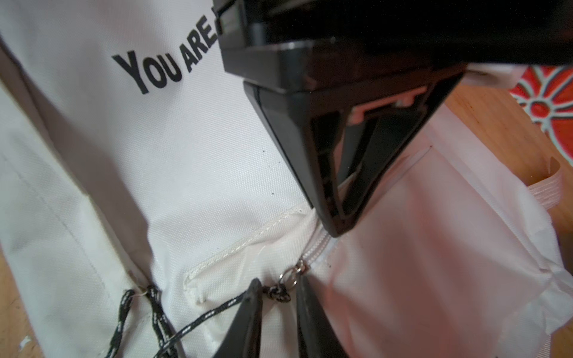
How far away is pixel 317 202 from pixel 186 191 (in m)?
0.096

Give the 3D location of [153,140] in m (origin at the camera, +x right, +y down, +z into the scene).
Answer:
(-0.090, -0.022, 0.143)

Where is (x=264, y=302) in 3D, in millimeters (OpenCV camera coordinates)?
(-9, 67, 112)

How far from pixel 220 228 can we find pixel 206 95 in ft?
0.306

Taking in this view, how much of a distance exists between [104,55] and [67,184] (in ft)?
0.282

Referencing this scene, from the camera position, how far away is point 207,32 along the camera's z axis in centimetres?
16.0

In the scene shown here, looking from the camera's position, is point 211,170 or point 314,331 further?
point 211,170

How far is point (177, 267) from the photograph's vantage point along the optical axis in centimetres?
12.0

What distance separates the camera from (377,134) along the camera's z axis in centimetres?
8.6

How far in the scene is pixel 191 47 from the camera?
0.157 metres

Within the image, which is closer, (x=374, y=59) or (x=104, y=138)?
(x=374, y=59)

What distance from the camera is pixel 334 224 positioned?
3.75 inches

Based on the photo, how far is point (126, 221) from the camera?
0.434 ft

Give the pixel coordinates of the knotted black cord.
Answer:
(277, 292)

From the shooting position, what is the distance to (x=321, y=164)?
6.6cm

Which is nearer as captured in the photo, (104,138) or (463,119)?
(104,138)

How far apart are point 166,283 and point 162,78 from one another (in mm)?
133

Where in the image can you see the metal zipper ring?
(291,274)

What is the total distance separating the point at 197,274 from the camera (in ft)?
0.382
